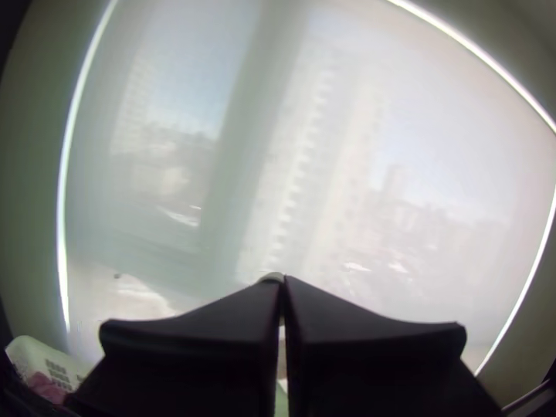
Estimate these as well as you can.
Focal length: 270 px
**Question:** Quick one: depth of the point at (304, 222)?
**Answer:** 68.4 centimeters.

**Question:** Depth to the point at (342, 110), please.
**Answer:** 63.3 centimeters.

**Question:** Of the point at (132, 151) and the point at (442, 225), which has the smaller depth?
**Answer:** The point at (132, 151).

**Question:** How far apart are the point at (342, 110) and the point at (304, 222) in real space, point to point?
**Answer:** 30.6 centimeters.

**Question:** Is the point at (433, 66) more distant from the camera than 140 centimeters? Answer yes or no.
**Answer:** No.

